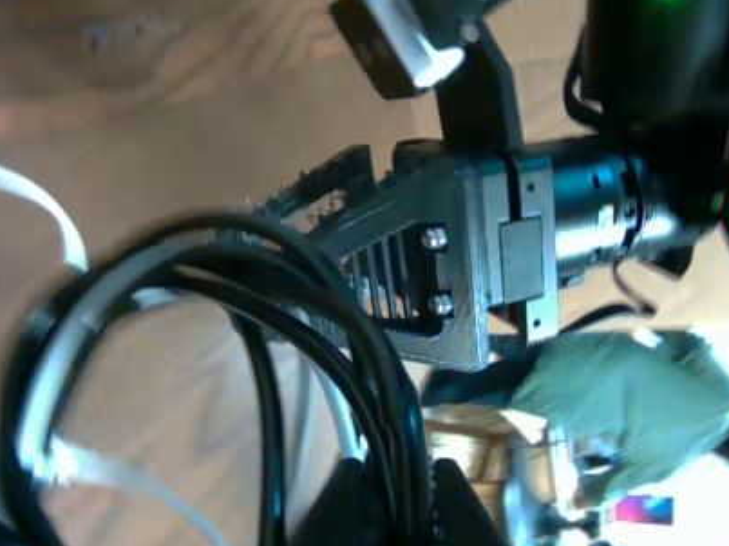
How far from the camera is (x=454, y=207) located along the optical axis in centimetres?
15.7

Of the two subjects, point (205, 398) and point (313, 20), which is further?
point (313, 20)

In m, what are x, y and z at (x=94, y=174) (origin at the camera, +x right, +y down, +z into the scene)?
(-0.146, -0.054, 0.330)

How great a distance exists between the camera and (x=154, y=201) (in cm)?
37.1

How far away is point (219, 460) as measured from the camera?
416 millimetres

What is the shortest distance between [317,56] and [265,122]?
13.2 cm

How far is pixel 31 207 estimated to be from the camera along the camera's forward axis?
0.294 m

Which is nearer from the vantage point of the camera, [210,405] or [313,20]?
[210,405]

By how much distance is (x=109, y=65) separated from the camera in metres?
0.343

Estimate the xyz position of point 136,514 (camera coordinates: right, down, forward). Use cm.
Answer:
(-13.2, 14.0, 34.5)

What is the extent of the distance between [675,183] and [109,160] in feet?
0.951

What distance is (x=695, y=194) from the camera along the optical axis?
8.51 inches

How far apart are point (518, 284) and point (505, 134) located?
0.050 meters

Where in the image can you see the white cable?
(58, 223)

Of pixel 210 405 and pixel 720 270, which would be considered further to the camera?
pixel 720 270

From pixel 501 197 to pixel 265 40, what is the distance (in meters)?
0.393

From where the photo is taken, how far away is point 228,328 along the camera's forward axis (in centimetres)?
43.5

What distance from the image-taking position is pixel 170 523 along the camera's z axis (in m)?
0.369
